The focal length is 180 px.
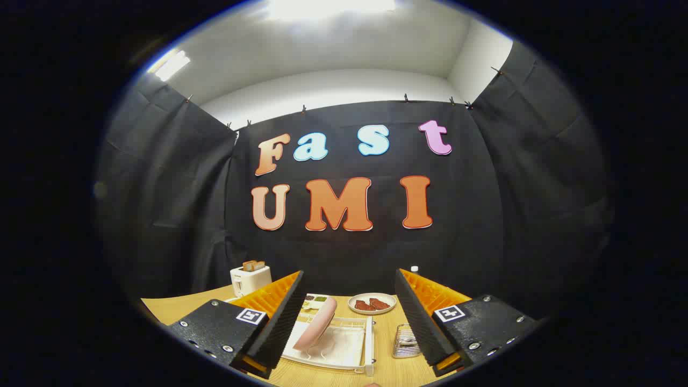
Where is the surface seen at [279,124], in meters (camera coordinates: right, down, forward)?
(-0.504, -0.633, 1.105)

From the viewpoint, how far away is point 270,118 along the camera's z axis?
3.926ft

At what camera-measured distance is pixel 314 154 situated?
0.976 metres

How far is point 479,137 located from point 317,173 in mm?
1072

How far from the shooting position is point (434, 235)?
759 millimetres

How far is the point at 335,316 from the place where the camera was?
497 millimetres

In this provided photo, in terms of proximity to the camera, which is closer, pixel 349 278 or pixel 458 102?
pixel 349 278

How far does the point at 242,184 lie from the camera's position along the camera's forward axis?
102.1 centimetres

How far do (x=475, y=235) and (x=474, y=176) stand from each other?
1.196ft

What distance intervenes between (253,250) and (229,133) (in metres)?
1.088

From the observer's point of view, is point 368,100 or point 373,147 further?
point 368,100

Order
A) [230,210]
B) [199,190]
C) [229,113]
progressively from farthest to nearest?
[229,113], [230,210], [199,190]

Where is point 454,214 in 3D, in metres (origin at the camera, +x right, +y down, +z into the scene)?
(0.527, 0.077, 0.763)

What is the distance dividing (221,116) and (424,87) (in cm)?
207.9

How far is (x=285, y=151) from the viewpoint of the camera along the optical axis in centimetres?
102.3

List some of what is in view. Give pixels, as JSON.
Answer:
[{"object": "pink plate", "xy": [318, 324]}]

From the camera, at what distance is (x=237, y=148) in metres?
1.116

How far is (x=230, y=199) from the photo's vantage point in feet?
3.326
